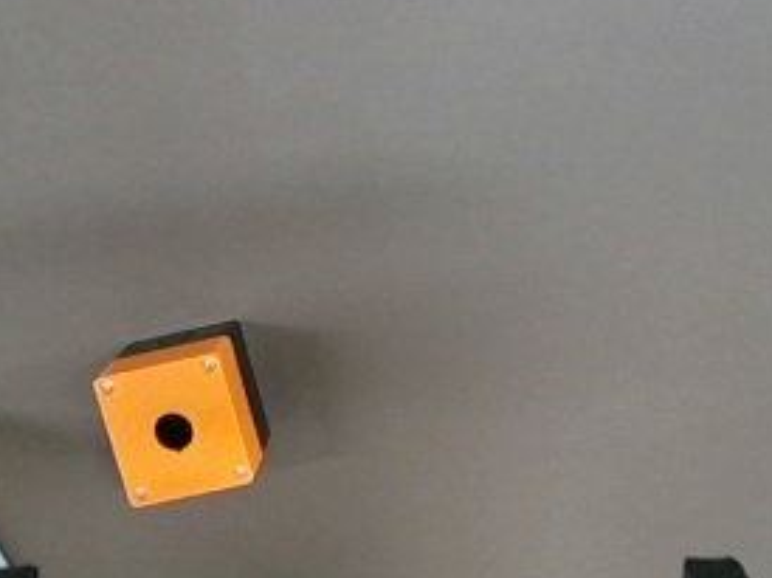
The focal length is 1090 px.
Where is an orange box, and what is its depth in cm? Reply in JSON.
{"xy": [181, 404], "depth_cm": 59.1}
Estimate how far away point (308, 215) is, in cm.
63.5
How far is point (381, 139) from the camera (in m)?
0.627
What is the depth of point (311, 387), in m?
0.654
